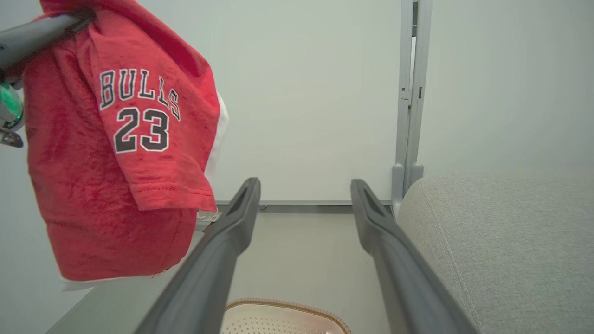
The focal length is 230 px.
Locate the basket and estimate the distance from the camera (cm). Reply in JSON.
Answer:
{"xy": [282, 305], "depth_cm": 47.3}

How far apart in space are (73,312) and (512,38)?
5.015 feet

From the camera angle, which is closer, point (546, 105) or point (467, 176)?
point (467, 176)

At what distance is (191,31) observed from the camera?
77.1 cm

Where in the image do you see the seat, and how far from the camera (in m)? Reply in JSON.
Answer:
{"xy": [501, 241], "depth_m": 0.299}

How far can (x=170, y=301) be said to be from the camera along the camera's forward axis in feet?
0.182

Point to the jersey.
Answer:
(116, 185)

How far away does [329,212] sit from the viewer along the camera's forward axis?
39.39 inches

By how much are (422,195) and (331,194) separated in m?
0.473

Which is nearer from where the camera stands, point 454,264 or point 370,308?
point 454,264

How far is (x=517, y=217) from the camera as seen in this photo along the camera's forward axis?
327 mm

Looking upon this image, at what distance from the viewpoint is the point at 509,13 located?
0.584 meters

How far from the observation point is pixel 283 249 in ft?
2.730

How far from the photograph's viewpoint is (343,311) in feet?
1.936

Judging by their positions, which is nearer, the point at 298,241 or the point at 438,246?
the point at 438,246

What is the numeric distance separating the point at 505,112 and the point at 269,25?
787mm

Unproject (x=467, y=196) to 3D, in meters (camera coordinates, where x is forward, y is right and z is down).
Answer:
(0.404, 0.310, 0.055)

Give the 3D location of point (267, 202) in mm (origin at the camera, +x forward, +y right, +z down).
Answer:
(1013, -127, 160)

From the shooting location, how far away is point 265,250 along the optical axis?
841 millimetres

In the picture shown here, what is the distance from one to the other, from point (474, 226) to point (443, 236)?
0.152ft
